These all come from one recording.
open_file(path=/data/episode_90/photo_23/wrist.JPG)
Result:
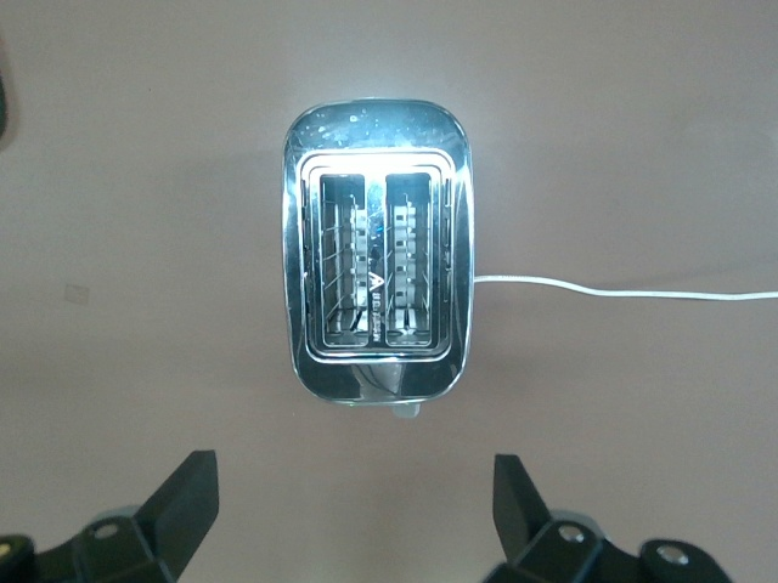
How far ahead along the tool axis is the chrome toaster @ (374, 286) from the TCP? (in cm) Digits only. 22.4
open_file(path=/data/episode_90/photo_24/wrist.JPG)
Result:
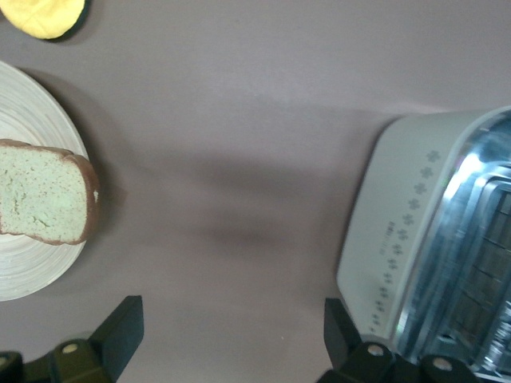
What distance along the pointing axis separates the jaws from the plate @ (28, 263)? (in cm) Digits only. 23.0
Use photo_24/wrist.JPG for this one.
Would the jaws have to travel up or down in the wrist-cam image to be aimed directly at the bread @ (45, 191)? up
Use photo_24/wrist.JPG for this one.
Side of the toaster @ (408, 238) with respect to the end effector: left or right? right
